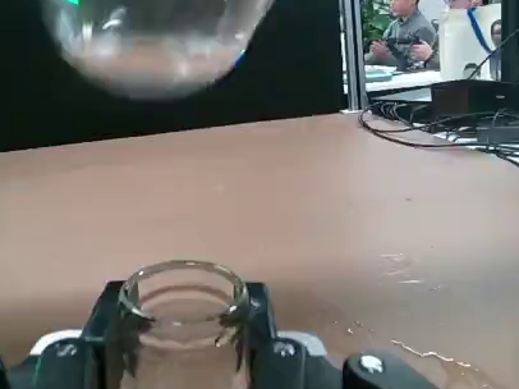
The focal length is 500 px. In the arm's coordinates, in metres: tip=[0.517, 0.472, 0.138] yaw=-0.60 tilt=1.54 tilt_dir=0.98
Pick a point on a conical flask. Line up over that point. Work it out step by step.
Conical flask: pixel (178, 375)
Where the gripper would land: (189, 307)
Error right in the image ≈ -0.001 m
Error up in the image ≈ -0.032 m
Image right, in the arm's axes = (cos(yaw), sin(yaw)) = (cos(-0.60), sin(-0.60)) = (0.825, -0.565)
Image up, in the arm's axes = (-sin(yaw), cos(yaw)) = (0.565, 0.825)
Move = error right · image right + error up · image up = -0.001 · (0.825, -0.565) + (-0.032) · (0.565, 0.825) = (-0.019, -0.026) m
New position = tip + move = (0.517, 0.472) + (-0.019, -0.026) = (0.498, 0.446) m
Length of the move = √((-0.019)² + (-0.026)²) = 0.032 m
Lined up before moving (within 0.02 m)? 0.032 ≥ 0.02, so no
